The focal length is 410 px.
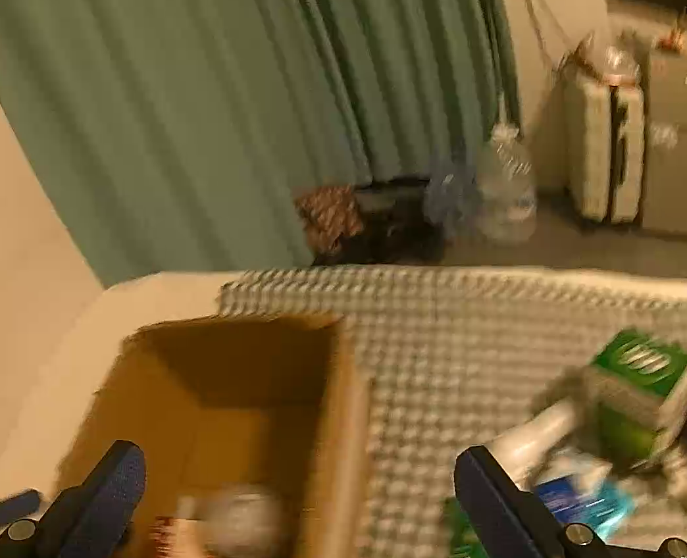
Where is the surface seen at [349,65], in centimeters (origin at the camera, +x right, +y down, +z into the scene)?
(5.0, -104.0, 178.2)

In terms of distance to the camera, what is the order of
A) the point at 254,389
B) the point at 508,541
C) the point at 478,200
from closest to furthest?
the point at 508,541 → the point at 254,389 → the point at 478,200

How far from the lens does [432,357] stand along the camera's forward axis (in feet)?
1.391

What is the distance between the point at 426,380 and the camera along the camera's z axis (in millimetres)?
406

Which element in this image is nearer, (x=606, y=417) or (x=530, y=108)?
(x=606, y=417)

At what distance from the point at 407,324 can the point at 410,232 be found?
1.159 metres

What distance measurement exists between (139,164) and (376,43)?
136.3 centimetres

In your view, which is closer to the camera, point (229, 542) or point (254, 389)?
point (229, 542)

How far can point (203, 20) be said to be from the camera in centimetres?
100.9

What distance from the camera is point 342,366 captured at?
0.290 meters

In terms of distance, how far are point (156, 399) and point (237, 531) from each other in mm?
178

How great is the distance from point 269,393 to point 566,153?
1831 millimetres

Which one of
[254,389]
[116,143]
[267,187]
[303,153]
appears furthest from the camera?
[303,153]

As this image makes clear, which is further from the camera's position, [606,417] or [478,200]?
[478,200]

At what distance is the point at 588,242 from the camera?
1434 millimetres

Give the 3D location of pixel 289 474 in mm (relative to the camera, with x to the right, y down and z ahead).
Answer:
(-49, 187, 355)

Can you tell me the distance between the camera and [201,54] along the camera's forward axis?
1012mm

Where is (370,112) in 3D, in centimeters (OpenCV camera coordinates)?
(15.0, -83.7, 191.6)

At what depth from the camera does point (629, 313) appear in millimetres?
388

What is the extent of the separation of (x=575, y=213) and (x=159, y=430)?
5.893ft

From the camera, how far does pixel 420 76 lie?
5.739 feet

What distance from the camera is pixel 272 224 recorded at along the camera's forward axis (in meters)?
1.366

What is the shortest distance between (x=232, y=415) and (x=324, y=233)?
125.3 centimetres
